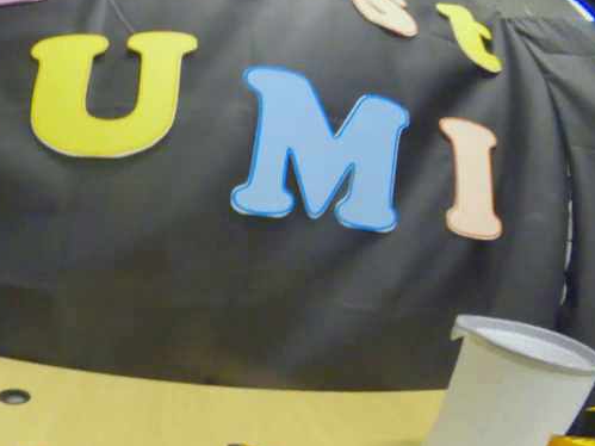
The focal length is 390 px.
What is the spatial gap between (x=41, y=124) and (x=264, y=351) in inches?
21.89

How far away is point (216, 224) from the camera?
574mm

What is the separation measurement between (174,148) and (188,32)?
0.242 m

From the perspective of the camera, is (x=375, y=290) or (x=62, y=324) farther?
(x=375, y=290)

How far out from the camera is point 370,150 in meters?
0.653

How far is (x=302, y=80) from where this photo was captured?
61.5 cm

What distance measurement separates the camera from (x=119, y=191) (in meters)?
0.522

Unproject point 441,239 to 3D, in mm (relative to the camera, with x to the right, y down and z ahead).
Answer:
(277, 21, 686)

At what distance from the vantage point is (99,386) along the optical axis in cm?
48.8

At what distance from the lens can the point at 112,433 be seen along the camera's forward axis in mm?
380

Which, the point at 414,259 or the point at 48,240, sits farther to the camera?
the point at 414,259

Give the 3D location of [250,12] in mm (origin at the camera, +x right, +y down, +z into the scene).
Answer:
(-33, -427, 596)

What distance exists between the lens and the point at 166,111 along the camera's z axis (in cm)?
54.4

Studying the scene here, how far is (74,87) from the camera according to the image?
0.496 meters

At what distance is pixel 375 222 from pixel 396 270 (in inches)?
4.06

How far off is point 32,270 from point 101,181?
193mm

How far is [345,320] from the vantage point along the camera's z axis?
2.151 feet

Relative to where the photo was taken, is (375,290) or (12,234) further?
(375,290)

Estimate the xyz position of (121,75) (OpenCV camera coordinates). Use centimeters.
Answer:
(-24.9, -27.8, 52.5)

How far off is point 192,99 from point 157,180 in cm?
16.0

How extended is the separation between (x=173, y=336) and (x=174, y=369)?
66 millimetres
